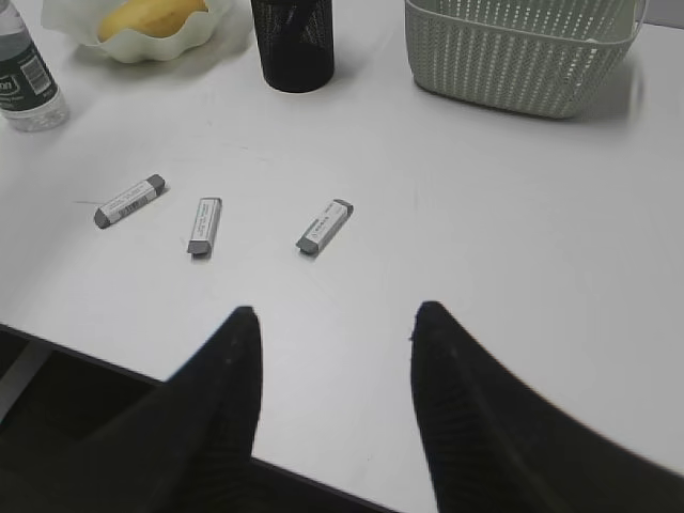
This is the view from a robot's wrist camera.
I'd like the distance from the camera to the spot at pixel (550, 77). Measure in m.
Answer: approx. 0.453 m
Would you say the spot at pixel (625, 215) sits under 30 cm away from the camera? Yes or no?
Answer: no
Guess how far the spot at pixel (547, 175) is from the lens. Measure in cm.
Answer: approx. 44.8 cm
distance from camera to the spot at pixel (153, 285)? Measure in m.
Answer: approx. 0.394 m
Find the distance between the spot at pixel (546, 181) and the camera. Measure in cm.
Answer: approx. 44.5 cm
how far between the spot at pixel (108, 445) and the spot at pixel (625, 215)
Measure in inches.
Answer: approx. 17.1 in
